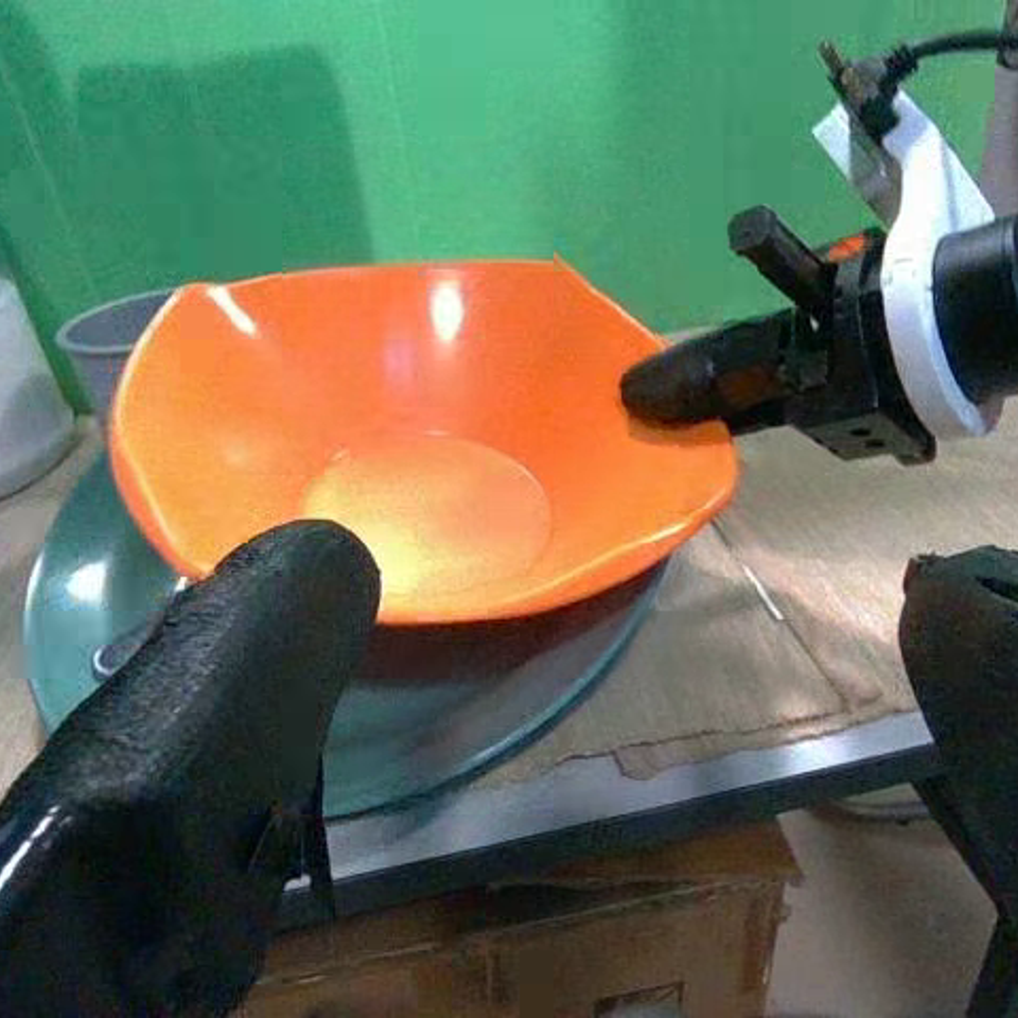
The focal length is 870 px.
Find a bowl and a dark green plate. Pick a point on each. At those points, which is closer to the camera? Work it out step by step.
Bowl: pixel (429, 408), depth ≈ 35.6 cm
Dark green plate: pixel (448, 698), depth ≈ 27.3 cm
Comparison: 27.3 < 35.6
Closer to the camera: dark green plate
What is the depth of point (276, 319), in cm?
33.0
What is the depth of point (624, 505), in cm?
28.7
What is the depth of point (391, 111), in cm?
45.5
